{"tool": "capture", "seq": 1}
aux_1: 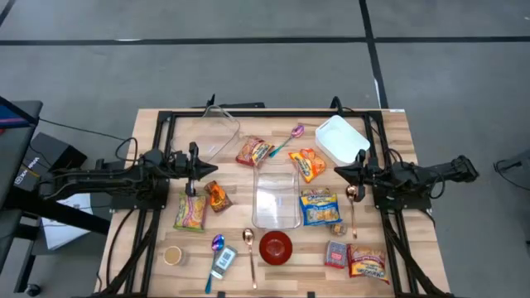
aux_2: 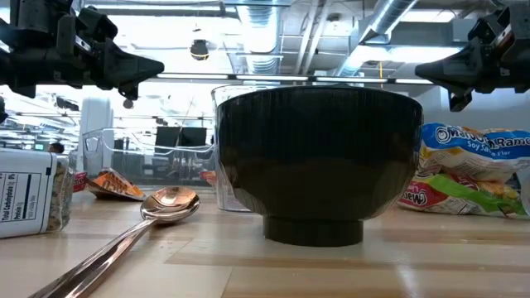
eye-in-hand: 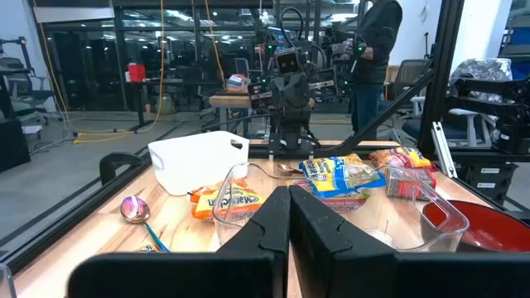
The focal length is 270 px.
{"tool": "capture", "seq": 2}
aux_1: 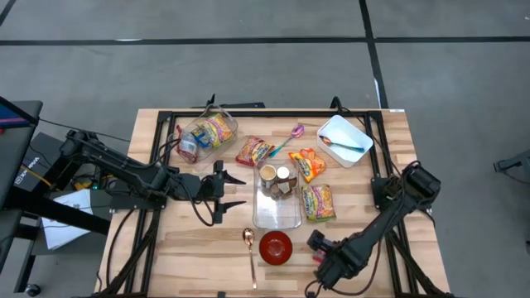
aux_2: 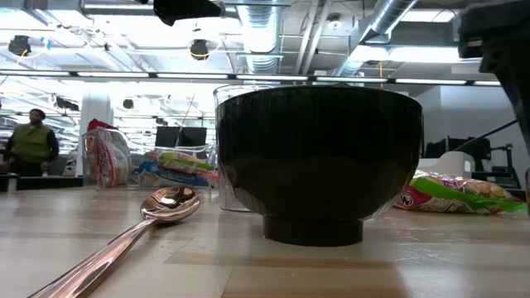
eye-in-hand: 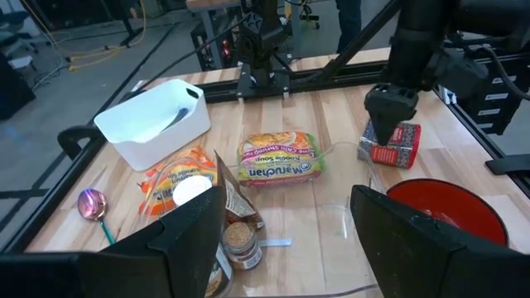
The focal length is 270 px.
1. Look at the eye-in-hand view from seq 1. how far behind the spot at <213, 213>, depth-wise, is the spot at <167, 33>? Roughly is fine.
About 4.0 m
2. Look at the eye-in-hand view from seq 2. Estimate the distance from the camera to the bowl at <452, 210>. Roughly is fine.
About 0.3 m
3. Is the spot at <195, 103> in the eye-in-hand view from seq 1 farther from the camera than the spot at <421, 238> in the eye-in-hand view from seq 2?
Yes
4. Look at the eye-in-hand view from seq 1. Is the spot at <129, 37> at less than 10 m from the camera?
Yes
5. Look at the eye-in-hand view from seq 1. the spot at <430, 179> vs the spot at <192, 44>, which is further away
The spot at <192, 44>
